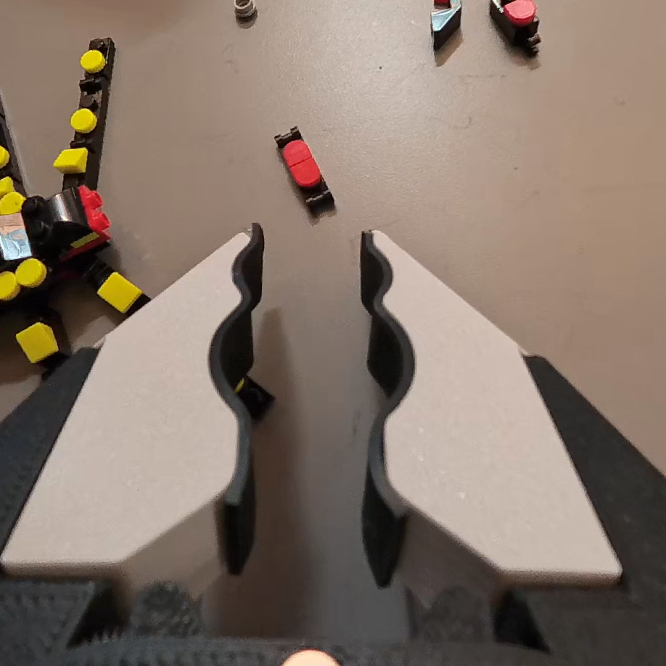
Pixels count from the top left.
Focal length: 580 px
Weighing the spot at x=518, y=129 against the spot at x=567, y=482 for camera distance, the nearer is the spot at x=567, y=482.
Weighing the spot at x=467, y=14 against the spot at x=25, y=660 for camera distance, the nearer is the spot at x=25, y=660.
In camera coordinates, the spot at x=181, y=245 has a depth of 18 centimetres.
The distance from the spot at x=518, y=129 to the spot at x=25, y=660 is 17 centimetres.
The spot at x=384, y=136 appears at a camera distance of 17 centimetres.
